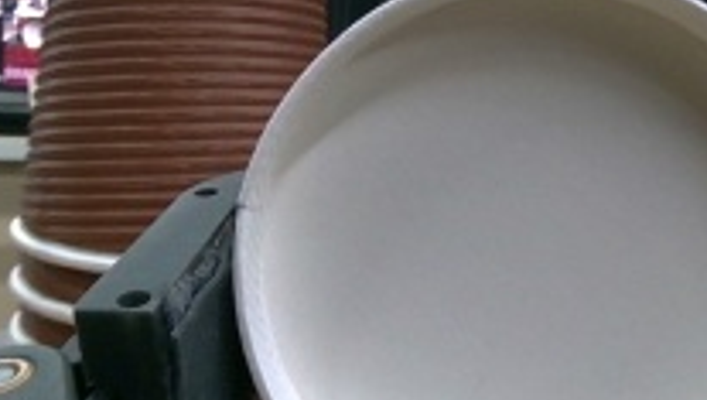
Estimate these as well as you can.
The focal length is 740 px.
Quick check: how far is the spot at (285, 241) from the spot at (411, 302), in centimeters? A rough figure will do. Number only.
2
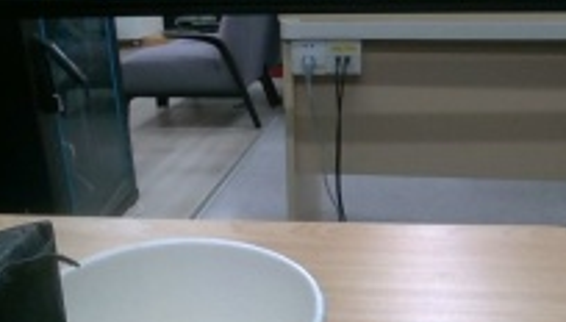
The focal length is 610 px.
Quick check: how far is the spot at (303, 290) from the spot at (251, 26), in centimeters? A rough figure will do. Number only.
339
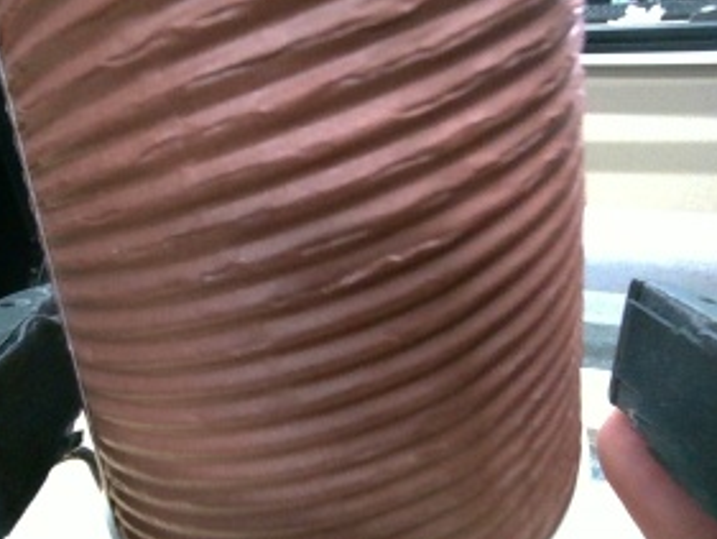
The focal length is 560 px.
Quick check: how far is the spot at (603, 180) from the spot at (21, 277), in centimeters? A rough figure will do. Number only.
148
